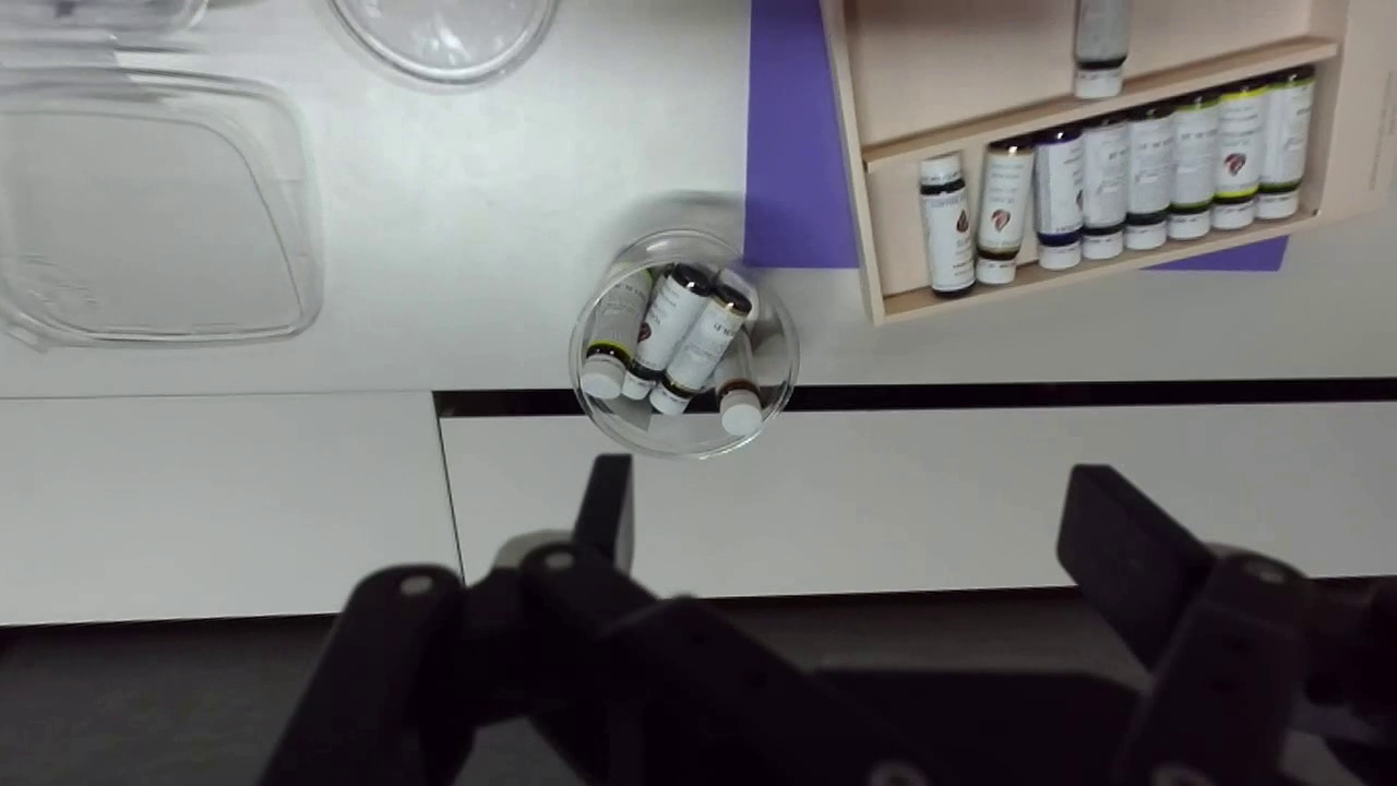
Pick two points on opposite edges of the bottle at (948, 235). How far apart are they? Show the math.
True size ≈ 7.7 cm
Edges: (940, 156), (954, 295)
Size in pixels = sqrt((954 - 940)^2 + (295 - 156)^2) = 140 px
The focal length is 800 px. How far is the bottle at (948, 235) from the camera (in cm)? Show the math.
Depth = focal length * true size / size in pixels = 800 * 7.7 / 140 = 44.0 cm
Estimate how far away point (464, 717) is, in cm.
11.2
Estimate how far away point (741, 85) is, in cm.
41.8
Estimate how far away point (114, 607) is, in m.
0.563
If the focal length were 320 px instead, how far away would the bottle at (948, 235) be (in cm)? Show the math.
Depth = focal length * true size / size in pixels = 320 * 7.7 / 140 = 17.6 cm
